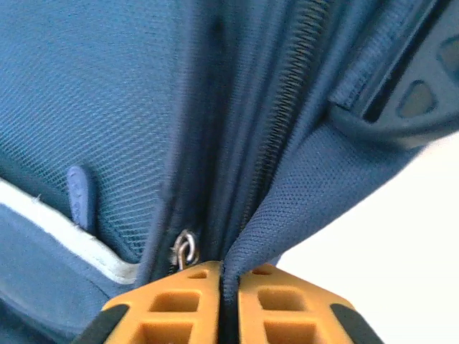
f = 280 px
To place the backpack near (x=217, y=128) at the zip near (x=287, y=92), the robot would have to move it horizontally to the right in the image.
best vertical move in the frame to get away from the zip near (x=287, y=92): down
